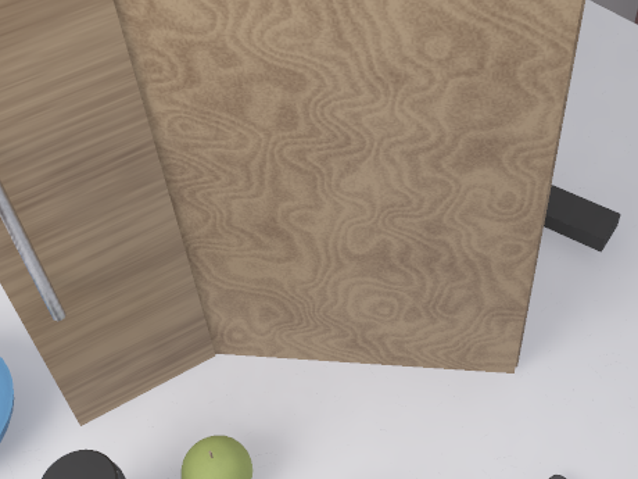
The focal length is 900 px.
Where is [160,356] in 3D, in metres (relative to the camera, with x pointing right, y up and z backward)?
(-0.156, -0.114, -0.902)

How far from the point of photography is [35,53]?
1.977ft

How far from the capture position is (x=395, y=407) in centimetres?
90.3

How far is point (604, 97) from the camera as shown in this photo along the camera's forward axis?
1161 millimetres

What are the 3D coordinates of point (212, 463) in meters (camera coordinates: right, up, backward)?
(-0.094, -0.198, -0.816)

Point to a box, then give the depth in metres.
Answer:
[580,218], 1.008 metres

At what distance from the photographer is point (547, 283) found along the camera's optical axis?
983 millimetres

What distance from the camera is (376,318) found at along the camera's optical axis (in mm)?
870

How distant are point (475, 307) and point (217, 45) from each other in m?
0.359

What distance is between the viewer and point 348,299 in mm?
850

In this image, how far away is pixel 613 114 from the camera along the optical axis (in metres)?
1.140

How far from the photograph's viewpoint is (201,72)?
0.651 m
